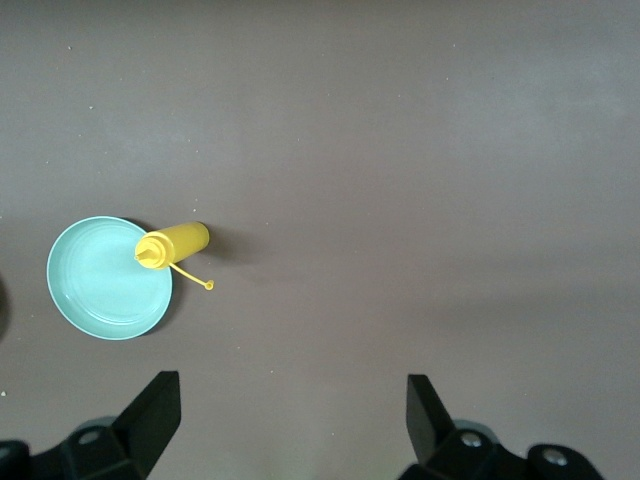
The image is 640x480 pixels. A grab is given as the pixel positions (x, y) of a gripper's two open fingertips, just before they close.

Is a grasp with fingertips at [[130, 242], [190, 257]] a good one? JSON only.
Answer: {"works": true}

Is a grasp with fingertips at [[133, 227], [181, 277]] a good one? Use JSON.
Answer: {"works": true}

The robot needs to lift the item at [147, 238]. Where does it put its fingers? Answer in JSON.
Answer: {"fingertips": [[158, 222], [172, 272]]}

